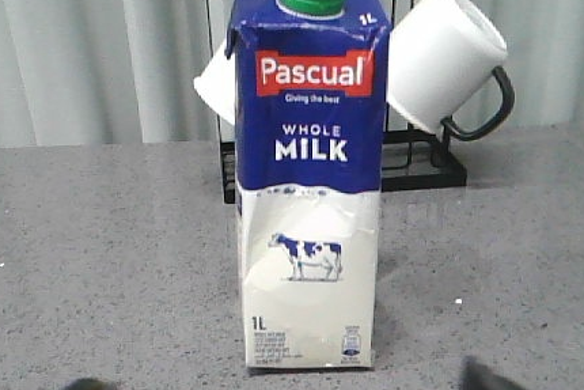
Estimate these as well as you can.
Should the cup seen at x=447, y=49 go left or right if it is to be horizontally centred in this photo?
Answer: left
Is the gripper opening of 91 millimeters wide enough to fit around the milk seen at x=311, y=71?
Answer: yes
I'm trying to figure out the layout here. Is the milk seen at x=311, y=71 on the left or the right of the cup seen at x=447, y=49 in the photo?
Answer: left
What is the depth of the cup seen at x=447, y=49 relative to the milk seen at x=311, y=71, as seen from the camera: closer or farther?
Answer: farther
